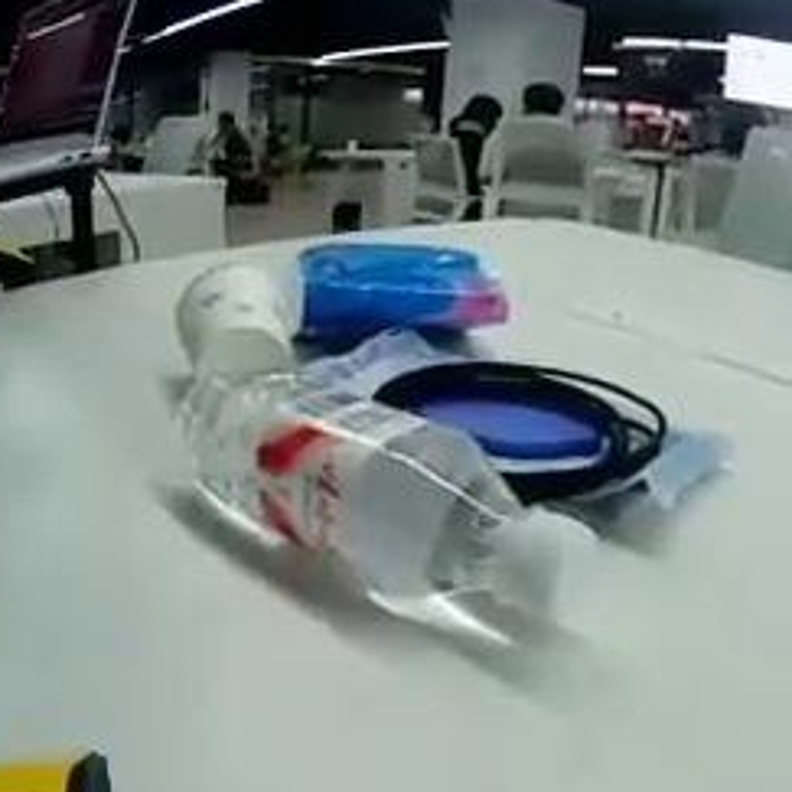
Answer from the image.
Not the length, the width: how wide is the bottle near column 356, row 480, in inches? 2.1
